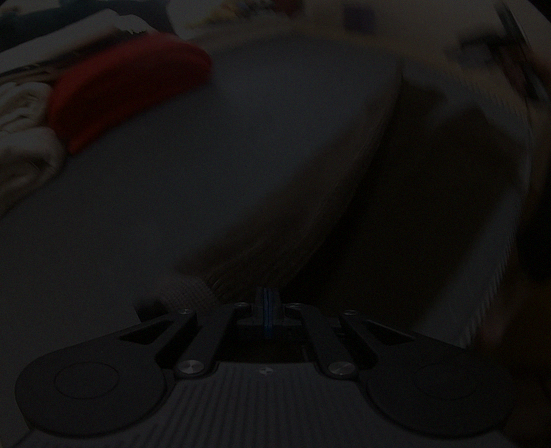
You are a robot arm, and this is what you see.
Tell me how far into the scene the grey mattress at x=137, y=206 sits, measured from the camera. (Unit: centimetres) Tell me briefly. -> Looks like 42.9 cm.
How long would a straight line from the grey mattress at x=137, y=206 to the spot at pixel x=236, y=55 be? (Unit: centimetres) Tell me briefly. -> About 107.8 cm, straight-line.
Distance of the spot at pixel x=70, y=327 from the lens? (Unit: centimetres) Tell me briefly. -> The camera is 28.3 cm from the spot at pixel x=70, y=327.
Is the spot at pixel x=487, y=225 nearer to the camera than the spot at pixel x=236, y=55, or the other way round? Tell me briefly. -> The spot at pixel x=487, y=225 is closer.
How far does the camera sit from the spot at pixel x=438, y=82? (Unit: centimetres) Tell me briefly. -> Around 69.5 cm.
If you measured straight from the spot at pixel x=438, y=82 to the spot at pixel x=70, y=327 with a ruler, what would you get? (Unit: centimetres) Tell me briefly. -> Approximately 126.2 cm.
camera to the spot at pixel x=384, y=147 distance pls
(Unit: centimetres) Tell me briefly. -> 43.4 cm.
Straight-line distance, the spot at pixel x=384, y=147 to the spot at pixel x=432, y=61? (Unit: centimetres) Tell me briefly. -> approx 91.9 cm
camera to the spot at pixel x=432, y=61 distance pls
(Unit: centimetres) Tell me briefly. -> 81.5 cm, roughly.
